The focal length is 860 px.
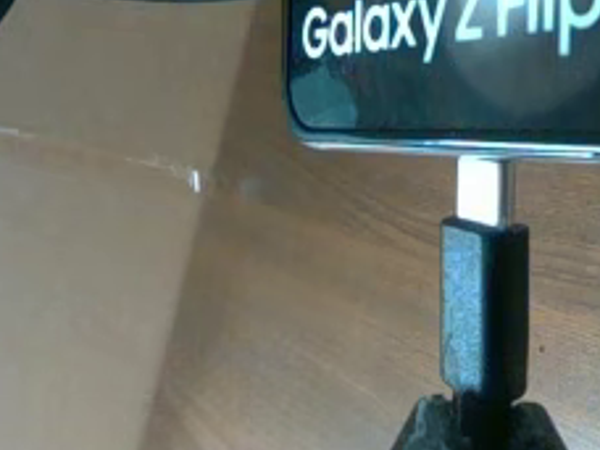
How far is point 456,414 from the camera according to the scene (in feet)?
0.29

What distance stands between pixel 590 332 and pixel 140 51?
582 mm

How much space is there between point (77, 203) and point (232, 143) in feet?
0.50

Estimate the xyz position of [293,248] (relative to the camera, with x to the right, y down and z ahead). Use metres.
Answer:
(-0.002, 0.018, 0.725)

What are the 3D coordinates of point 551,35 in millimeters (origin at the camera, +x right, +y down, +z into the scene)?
(23, -17, 75)

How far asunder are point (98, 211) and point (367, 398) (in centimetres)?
39.7

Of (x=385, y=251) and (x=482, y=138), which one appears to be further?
(x=385, y=251)

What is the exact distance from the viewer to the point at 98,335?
900 mm

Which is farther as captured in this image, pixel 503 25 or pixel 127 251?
pixel 127 251

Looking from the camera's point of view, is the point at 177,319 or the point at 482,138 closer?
the point at 482,138

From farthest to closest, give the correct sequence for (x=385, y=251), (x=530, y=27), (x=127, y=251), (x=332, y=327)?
1. (x=127, y=251)
2. (x=332, y=327)
3. (x=385, y=251)
4. (x=530, y=27)

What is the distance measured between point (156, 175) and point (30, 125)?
0.12 m

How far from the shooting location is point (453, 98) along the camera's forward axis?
0.284ft

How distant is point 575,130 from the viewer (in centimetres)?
7.3

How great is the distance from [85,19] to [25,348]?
12.25 inches

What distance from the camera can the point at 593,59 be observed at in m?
0.07

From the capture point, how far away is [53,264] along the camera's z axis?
877mm

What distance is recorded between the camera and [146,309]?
91.0 cm

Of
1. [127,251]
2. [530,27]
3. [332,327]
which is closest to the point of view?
[530,27]

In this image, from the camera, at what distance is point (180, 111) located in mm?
888

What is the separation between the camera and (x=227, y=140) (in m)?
0.90

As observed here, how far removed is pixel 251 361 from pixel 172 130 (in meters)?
0.26

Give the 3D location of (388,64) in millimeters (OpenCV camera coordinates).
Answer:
(10, -18, 94)
